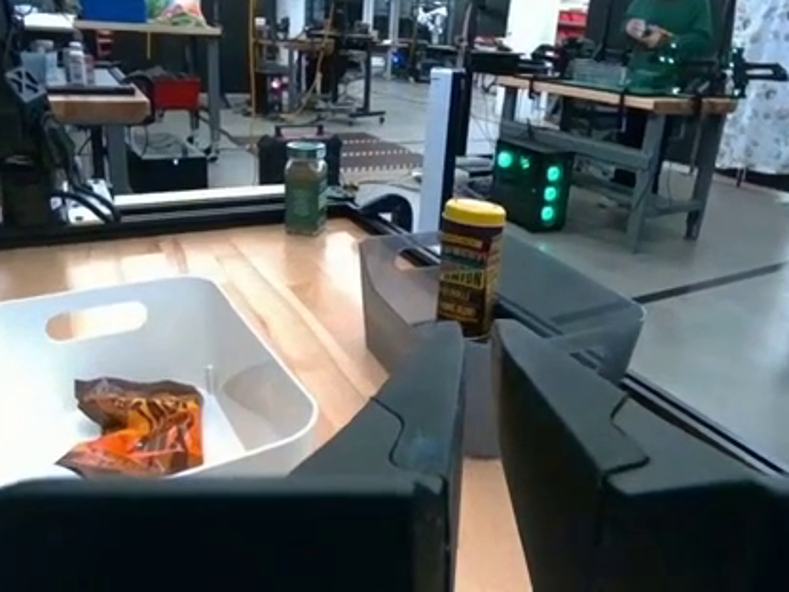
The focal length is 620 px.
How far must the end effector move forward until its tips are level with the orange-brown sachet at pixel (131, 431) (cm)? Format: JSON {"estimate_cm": 19}
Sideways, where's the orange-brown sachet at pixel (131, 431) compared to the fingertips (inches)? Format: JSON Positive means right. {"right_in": -7}
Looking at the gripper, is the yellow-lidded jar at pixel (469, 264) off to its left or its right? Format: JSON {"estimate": "right"}
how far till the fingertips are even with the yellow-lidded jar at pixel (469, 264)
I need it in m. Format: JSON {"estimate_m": 0.38}
